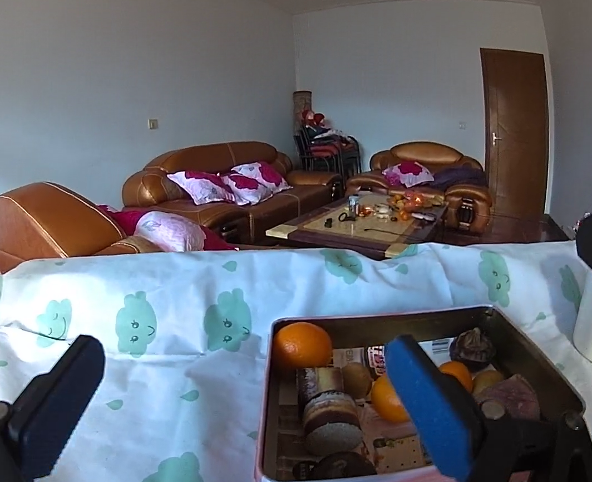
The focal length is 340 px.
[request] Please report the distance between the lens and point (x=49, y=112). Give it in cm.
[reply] 179.3 cm
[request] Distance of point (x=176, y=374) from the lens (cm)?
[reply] 24.3 cm
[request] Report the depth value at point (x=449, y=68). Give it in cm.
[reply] 361.3 cm
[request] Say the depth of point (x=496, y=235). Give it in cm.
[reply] 315.4 cm
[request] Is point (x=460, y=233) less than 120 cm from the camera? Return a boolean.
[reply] false
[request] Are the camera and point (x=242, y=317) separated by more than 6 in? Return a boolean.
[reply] true
